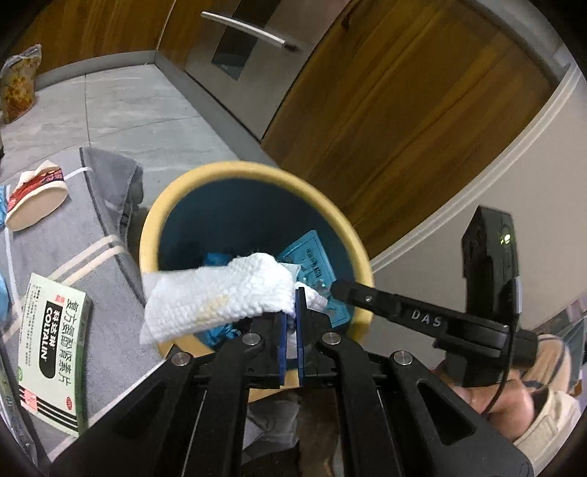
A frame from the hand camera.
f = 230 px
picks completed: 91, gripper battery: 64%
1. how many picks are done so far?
91 picks have been completed so far.
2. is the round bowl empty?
No, there are blue items in it.
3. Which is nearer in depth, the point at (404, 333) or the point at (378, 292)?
The point at (378, 292)
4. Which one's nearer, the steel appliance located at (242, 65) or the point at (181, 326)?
The point at (181, 326)
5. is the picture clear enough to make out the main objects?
Yes, it's reasonably sharp and well lit, though the inside of the bowl is darker.
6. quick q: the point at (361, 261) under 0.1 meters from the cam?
No
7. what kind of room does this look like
A kitchen
